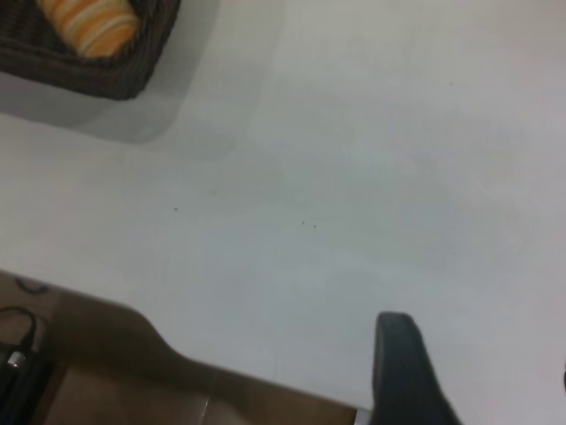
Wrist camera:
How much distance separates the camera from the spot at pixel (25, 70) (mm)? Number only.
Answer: 450
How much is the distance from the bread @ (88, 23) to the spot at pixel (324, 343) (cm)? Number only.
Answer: 31.8
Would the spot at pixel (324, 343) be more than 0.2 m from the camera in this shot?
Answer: Yep
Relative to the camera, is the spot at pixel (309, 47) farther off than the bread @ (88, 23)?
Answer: Yep
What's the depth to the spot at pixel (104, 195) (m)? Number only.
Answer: 0.453
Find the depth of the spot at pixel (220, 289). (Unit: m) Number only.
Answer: 0.424
